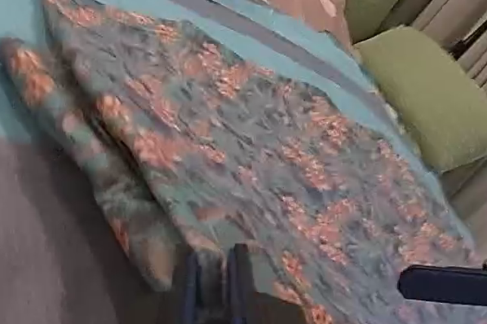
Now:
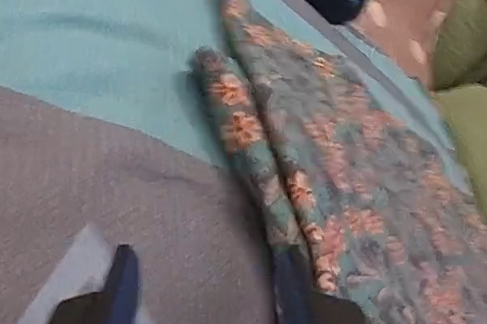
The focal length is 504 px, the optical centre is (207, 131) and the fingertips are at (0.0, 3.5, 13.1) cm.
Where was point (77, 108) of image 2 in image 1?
out of view
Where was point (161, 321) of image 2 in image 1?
out of view
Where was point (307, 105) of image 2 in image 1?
[131, 69]
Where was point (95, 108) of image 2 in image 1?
out of view
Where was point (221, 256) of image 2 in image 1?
[7, 217]
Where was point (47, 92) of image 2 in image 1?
out of view
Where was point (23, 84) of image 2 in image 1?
out of view
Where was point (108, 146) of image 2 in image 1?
out of view
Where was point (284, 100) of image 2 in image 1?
[102, 68]
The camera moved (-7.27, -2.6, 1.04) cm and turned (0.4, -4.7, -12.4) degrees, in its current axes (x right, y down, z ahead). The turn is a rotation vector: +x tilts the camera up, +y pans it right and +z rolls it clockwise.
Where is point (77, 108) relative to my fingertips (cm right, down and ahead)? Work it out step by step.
Match in image 1: out of view, so can't triangulate
Depth ≈ 18.6 cm
Right of the camera = (x − centre x) × depth / focal length = (77 − 207) × 18.6 / 504 = -4.8 cm
Down from the camera = (y − centre y) × depth / focal length = (108 − 131) × 18.6 / 504 = -0.8 cm
Offset = (right, down, depth) − fingertips = (-4.8, -0.8, 18.6) − (0.0, 3.5, 13.1) = (-4.8, -4.3, 5.5) cm
Would closing now pinch that exact spot? no
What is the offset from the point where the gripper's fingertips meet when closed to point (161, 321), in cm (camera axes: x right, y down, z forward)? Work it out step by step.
Match in image 1: out of view, so can't triangulate
Depth ≈ 14.7 cm
Right of the camera ≈ -1.4 cm
Down from the camera ≈ 5.9 cm
Offset = (right, down, depth) − fingertips = (-1.4, 5.9, 14.7) − (0.0, 3.5, 13.1) = (-1.4, 2.4, 1.6) cm
Would closing now pinch that exact spot? no
